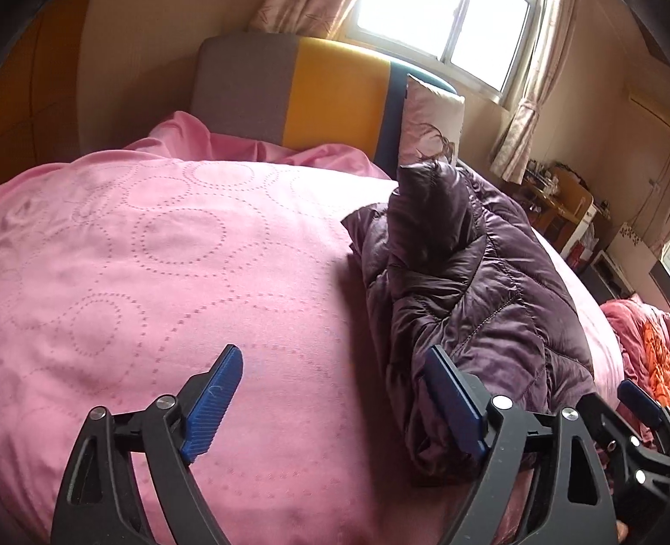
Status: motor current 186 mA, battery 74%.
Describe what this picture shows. A dark purple quilted item lies on a bed with pink bedding and a striped headboard, with black and blue gripper fingers in front.
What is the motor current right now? 186 mA
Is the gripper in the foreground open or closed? The gripper is open.
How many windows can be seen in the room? One window
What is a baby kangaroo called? A joey
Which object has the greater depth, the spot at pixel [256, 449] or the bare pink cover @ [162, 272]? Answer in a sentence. That's the bare pink cover @ [162, 272].
